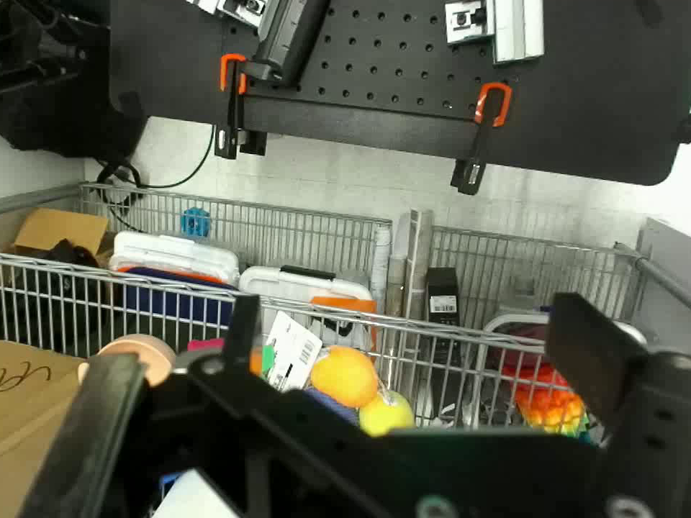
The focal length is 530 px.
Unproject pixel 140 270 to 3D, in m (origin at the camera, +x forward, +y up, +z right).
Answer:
(1.128, -0.026, -0.448)

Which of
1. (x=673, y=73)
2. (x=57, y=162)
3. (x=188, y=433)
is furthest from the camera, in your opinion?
(x=57, y=162)

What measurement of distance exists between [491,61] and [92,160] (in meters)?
1.235

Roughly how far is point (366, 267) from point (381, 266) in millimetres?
108

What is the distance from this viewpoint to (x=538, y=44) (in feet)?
1.582

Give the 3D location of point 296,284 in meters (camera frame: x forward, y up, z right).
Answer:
(1.086, -0.053, -0.101)

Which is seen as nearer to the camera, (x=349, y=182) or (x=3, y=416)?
(x=3, y=416)

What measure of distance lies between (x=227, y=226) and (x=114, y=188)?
0.323 metres

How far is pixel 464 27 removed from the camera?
1.637 ft

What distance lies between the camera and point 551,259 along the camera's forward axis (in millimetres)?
1225

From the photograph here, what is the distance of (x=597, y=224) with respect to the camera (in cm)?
127.1

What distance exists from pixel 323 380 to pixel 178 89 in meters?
0.376

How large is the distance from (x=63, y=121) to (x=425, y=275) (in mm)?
849

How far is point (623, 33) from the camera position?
49.3 cm

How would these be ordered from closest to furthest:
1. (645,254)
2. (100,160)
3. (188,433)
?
(188,433) → (645,254) → (100,160)

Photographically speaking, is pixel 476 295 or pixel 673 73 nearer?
pixel 673 73

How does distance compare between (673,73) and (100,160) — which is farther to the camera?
(100,160)

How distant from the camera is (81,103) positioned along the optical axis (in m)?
1.120

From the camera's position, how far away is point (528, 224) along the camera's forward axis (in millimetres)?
1295

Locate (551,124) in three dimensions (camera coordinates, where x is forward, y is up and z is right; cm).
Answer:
(52.2, 13.0, 19.8)

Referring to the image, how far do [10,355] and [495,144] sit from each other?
0.705m

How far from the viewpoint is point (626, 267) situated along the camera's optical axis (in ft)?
3.957

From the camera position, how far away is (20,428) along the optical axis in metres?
0.591
